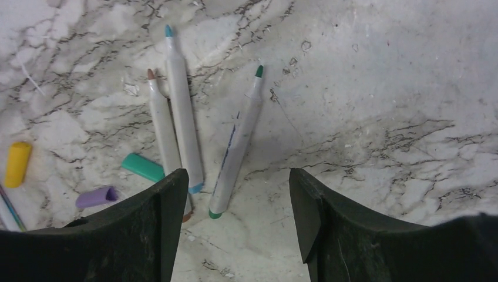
Tapping the teal cap near (142, 167) on its right side as the camera sees it: will that move the teal cap near (142, 167) away from the white pen near (248, 114)? Answer: yes
Sweeping your gaze from the left side of the picture, which of the white pen near (248, 114) or the teal cap near (142, 167) would you notice earlier? Answer: the teal cap
To bring the orange-yellow cap near (19, 150) to the middle of the view, should the image content be dragged right or left? Answer: right
From the camera's view, is the claim 'the orange-yellow cap near (19, 150) is not left of the purple cap near (101, 196)' mistaken? Answer: yes
Shifting the gripper to the camera's right: is that moving closer to the purple cap near (101, 196)? Answer: no
